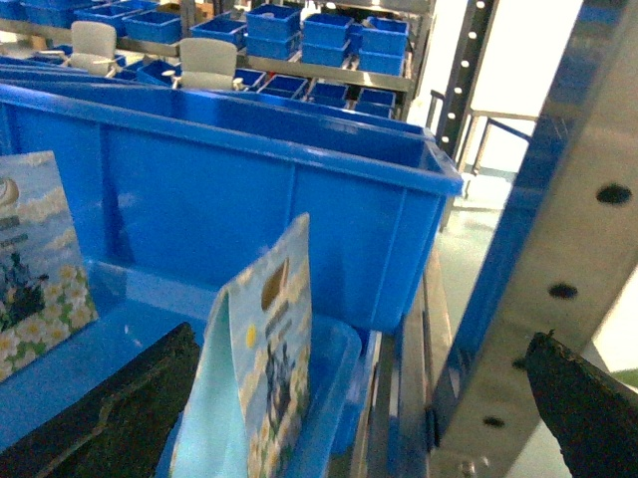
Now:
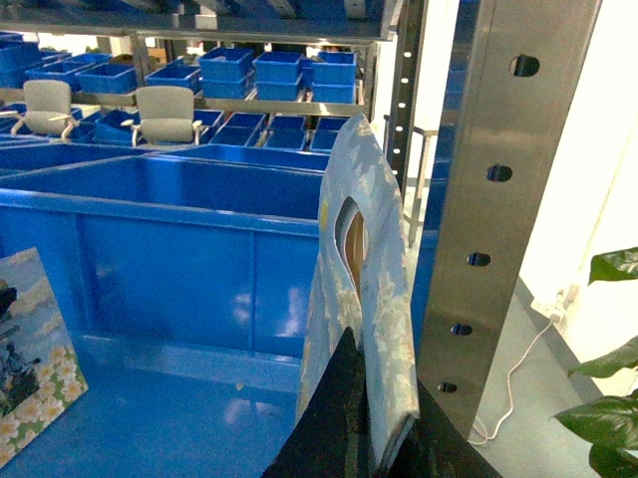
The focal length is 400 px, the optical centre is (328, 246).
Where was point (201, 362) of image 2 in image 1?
hidden
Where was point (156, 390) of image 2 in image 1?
[169, 330]
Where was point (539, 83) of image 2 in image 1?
out of view
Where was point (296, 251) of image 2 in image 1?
[341, 192]
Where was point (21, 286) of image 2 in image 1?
[33, 191]
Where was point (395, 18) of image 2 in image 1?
out of view
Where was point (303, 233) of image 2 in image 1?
[353, 171]
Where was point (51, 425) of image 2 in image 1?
[54, 349]
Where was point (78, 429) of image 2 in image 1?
[81, 358]
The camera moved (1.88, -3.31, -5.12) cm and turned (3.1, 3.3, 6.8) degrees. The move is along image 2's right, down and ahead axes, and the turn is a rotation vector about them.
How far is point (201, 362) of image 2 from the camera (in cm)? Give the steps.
Match in image 1: hidden, so can't triangulate
Depth by eye ≈ 43.7 cm
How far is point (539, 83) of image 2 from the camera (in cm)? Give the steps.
Match in image 1: out of view, so can't triangulate
Depth by eye ≈ 18.4 cm
